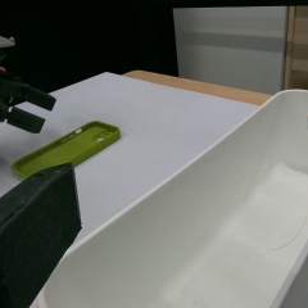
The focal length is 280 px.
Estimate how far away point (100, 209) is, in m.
0.305
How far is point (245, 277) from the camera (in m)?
0.218
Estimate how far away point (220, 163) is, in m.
0.228
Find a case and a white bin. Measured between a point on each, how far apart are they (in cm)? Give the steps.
Case: at (67, 149), depth ~ 42.5 cm
White bin: at (250, 212), depth ~ 27.4 cm
Difference in the image plane ~ 25.4 cm
Depth difference = 42.5 - 27.4 = 15.1 cm
Total distance = sqrt(difference in the image plane**2 + depth difference**2) = sqrt(25.4**2 + 15.1**2) = 29.5 cm
